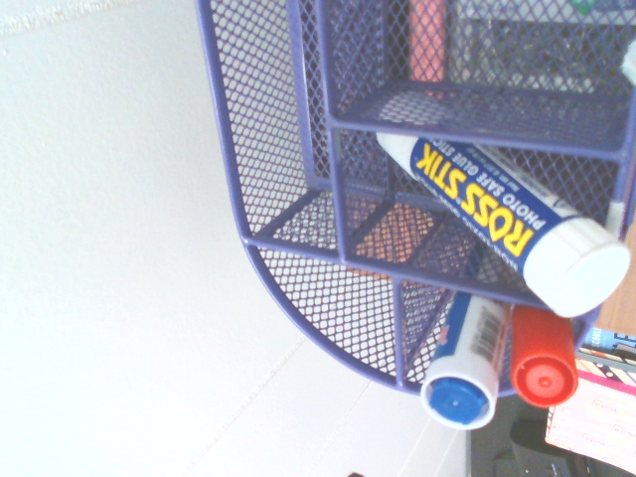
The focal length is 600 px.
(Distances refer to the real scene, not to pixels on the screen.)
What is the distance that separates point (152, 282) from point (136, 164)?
47 mm

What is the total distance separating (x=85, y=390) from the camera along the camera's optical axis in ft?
0.705

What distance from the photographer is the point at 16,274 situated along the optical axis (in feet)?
0.606

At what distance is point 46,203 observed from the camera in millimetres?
190

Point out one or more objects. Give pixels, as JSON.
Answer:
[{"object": "red-capped marker", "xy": [544, 363]}, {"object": "glue stick", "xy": [502, 220]}]

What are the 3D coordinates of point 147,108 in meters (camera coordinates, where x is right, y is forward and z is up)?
(-0.063, 0.222, 0.045)

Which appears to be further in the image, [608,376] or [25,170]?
[608,376]

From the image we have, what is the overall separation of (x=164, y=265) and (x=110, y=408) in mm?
57

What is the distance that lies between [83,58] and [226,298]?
0.126 metres

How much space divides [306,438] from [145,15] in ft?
0.874

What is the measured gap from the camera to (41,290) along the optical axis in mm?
193

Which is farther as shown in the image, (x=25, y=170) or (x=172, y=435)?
(x=172, y=435)

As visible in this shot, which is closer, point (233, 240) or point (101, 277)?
point (101, 277)

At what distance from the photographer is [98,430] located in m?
0.223

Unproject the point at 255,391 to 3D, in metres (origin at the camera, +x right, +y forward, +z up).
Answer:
(-0.033, 0.316, -0.083)

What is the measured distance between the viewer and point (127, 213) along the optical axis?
0.220m

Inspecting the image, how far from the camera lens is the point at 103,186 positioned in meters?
0.209

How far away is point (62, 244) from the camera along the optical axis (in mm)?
198
